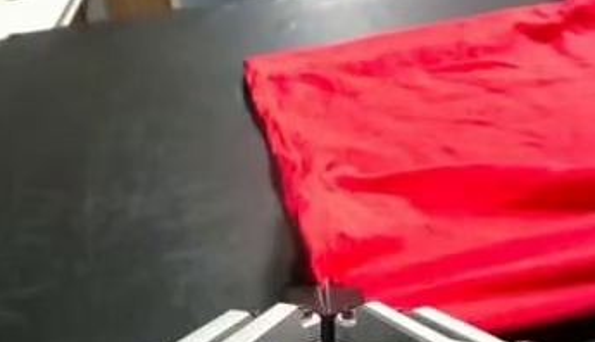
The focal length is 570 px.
> How far into the scene is the shirt at column 557, row 133, counting from the camera? [centimetres]
approximately 33.2 cm
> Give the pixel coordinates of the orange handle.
not found
